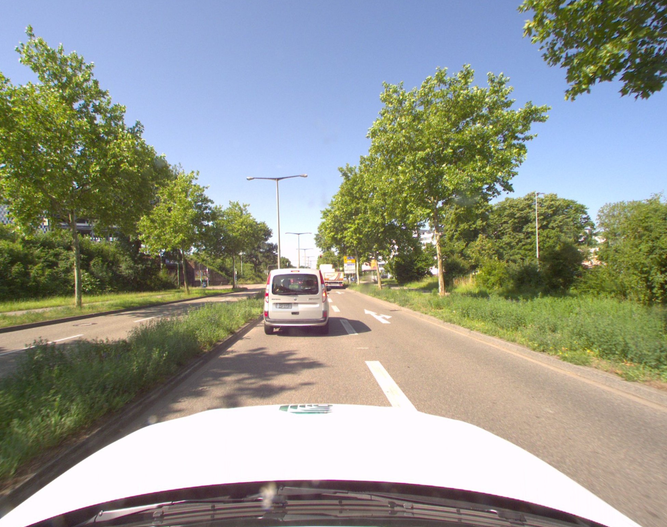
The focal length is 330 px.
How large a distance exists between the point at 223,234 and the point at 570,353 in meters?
44.9

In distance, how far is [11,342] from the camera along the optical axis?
7779 millimetres

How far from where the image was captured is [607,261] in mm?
16998

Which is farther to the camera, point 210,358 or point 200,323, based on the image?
point 200,323

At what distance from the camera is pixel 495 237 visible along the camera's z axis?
8389 cm

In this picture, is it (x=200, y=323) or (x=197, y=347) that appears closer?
(x=197, y=347)

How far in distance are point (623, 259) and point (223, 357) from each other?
14654 mm

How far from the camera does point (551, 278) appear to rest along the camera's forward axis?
1982 centimetres

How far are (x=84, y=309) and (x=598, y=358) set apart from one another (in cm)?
1873

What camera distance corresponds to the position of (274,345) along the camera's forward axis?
7.29 metres

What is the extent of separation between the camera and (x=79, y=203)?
619 inches

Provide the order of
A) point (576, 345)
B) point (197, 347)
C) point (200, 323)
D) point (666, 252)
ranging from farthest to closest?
point (666, 252) → point (200, 323) → point (576, 345) → point (197, 347)

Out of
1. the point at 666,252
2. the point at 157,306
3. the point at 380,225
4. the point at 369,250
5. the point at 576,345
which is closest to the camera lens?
the point at 576,345

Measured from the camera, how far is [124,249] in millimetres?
37603

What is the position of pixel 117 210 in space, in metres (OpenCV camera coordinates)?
(-13.16, -3.18, 19.00)

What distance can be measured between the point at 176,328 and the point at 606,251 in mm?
15910

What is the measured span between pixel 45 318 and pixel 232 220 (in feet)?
122

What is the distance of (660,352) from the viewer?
15.8ft

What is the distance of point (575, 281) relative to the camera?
1967cm

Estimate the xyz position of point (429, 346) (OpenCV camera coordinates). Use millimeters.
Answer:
(2029, 1773, 7337)

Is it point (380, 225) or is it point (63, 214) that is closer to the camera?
point (63, 214)

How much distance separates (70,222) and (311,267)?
567 inches

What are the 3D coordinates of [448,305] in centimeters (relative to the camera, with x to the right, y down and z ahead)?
(437, 164, 1337)
